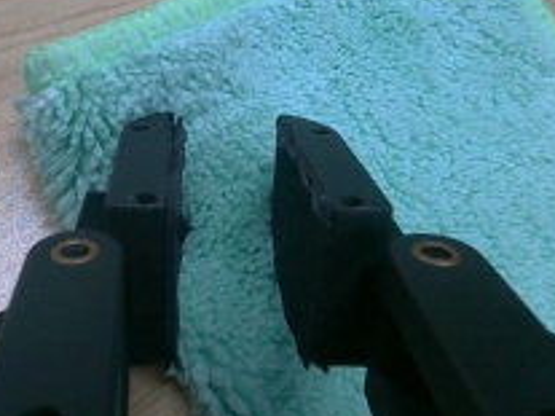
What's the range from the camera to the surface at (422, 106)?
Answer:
12.6 cm
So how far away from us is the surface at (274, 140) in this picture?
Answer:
10.8 cm
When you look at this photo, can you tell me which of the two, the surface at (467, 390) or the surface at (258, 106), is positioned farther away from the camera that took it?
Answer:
the surface at (258, 106)
